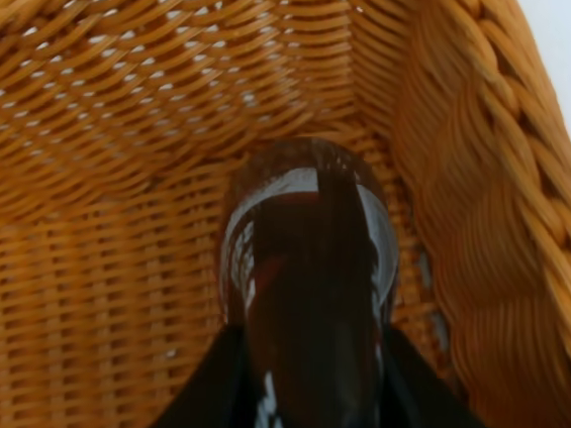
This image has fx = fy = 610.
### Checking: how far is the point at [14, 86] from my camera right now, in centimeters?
19.2

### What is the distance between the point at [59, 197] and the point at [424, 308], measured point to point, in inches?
5.9

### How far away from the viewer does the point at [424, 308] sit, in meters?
0.201

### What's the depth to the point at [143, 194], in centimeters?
24.0

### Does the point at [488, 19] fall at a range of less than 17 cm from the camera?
yes

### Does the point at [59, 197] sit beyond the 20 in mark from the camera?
no

